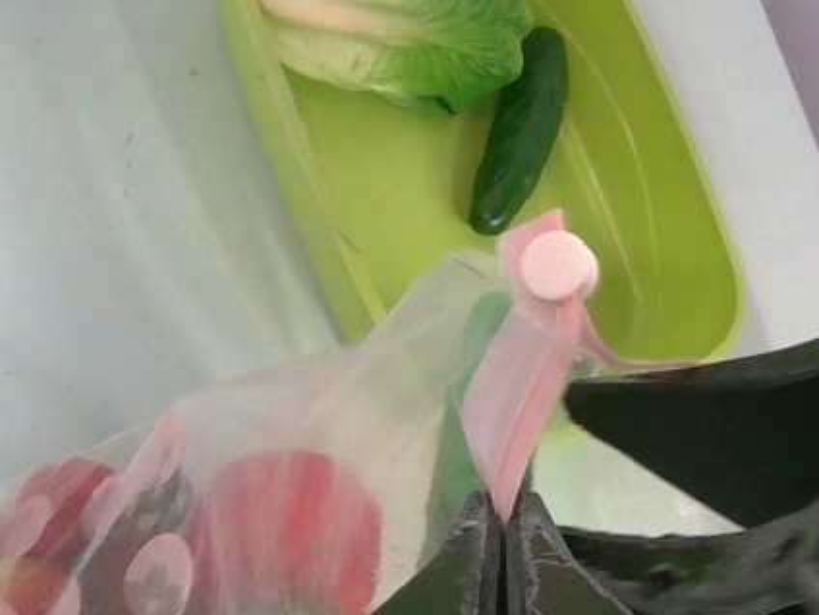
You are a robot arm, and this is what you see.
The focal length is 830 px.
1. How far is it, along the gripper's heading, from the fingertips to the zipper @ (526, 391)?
0.017m along the approach axis.
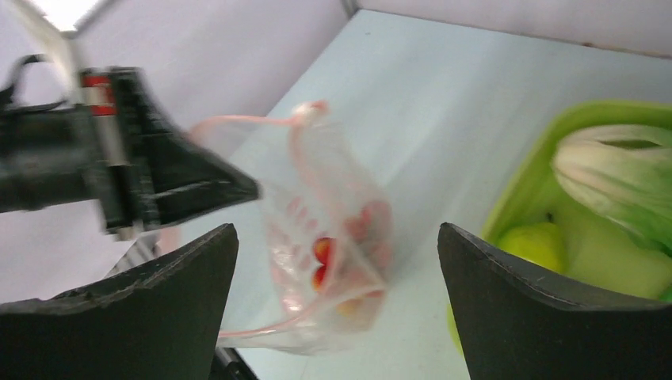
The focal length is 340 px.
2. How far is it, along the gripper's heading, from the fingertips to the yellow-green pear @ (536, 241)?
0.110m along the approach axis.
